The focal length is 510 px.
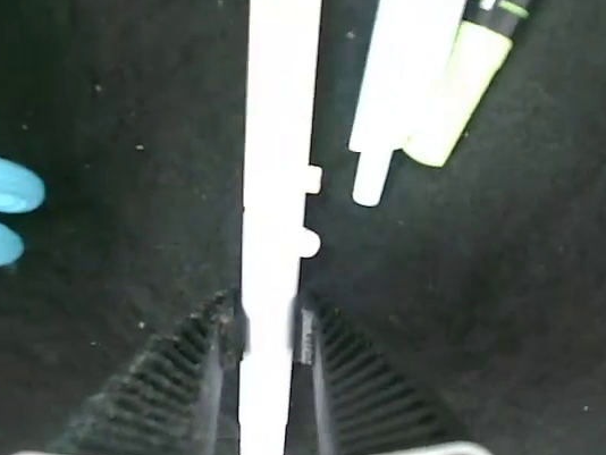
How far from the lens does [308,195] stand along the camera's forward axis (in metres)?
0.118

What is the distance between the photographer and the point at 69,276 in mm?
126

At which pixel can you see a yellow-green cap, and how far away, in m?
(440,97), 0.105 m

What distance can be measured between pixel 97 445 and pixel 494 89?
100 millimetres

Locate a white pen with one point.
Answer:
[277, 141]

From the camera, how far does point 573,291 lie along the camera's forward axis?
12.4 centimetres

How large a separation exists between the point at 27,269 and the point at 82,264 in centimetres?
1.4

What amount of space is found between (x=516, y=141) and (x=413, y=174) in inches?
0.88

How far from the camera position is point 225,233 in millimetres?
121

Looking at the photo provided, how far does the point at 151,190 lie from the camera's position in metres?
0.117

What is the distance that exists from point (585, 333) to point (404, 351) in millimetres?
44

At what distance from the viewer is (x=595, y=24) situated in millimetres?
102

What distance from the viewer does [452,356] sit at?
0.132m

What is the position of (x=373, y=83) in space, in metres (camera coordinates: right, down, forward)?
(0.014, -0.029, 0.104)

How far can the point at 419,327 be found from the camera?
0.129m

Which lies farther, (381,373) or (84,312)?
(84,312)

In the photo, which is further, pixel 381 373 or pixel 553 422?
pixel 553 422

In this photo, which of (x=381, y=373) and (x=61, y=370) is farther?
(x=61, y=370)

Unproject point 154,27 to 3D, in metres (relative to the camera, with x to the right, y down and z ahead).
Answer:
(-0.030, -0.040, 0.104)
